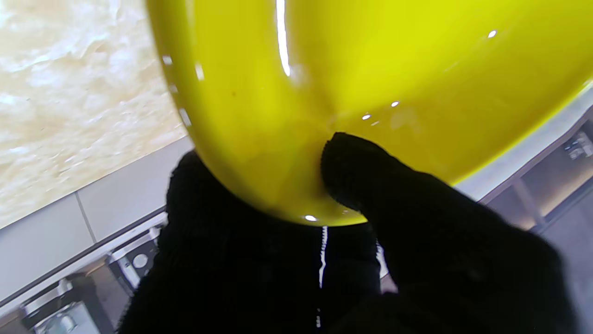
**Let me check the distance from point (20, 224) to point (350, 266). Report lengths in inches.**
around 21.1 in

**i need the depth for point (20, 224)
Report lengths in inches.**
around 15.5 in

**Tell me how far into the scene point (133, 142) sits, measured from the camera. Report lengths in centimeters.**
around 36.6 cm

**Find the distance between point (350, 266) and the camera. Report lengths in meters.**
around 0.104 m

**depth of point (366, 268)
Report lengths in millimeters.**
around 104 mm

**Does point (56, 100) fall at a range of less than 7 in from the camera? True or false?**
false

